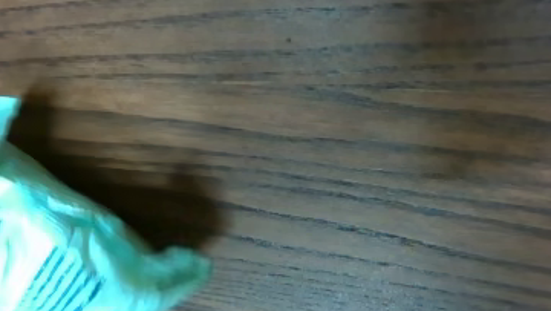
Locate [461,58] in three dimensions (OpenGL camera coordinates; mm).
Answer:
(41, 21, -115)

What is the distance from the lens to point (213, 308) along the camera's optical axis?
0.15 metres

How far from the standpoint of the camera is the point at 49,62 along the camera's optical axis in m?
0.14

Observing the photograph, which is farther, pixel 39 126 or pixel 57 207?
pixel 39 126

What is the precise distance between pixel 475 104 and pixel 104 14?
3.70 inches

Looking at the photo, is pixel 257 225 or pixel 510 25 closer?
pixel 510 25

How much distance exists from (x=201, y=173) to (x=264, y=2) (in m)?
0.05

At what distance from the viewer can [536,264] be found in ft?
0.42

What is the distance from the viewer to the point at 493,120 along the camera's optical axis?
118 mm

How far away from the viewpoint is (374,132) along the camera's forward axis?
0.408 ft

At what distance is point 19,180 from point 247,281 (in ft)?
0.23

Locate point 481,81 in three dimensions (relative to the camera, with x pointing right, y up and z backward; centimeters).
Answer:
(4.6, 1.6, -11.5)

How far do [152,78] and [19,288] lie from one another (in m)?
0.07

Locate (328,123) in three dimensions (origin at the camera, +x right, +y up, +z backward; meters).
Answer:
(0.013, 0.008, -0.126)

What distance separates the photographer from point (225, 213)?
141mm

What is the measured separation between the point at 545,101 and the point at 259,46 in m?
0.07

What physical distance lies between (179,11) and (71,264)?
0.227 ft

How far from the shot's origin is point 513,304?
132 millimetres

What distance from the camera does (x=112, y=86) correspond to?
135 millimetres

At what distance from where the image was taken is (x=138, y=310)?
0.13 metres
